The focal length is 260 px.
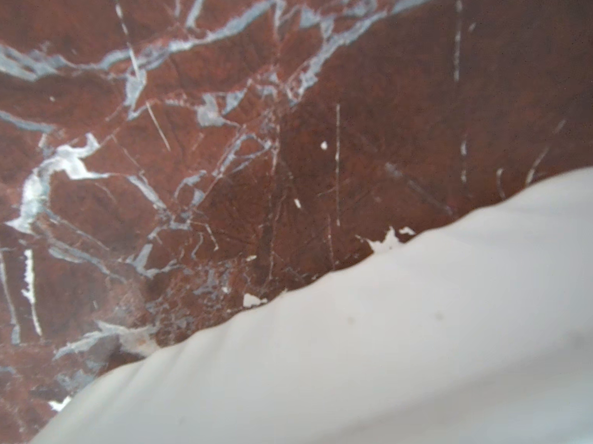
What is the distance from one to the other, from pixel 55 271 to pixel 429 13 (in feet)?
0.46

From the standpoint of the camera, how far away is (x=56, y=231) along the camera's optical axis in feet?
0.27

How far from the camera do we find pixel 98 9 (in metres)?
0.07

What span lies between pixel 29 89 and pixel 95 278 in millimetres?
59

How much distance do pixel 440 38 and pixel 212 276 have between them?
0.320 ft

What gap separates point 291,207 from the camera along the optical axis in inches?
3.39

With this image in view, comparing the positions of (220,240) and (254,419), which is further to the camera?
(220,240)

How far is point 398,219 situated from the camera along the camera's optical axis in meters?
0.09

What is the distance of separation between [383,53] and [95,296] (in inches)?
4.75

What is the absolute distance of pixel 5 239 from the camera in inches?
3.23

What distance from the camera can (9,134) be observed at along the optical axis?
7.5 centimetres

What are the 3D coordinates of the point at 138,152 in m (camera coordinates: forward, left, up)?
(0.079, 0.050, 0.021)

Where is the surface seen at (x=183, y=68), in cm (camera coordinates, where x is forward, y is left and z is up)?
(7.5, 3.4, 4.2)

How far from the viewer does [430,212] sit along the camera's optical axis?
0.293ft

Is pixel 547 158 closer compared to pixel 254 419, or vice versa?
pixel 254 419

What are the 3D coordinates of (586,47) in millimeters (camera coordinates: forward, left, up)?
(82, -82, 46)

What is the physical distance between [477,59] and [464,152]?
24mm

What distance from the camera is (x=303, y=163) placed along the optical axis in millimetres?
83

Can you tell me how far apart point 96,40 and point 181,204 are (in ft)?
0.16

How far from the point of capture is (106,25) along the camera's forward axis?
0.07 metres
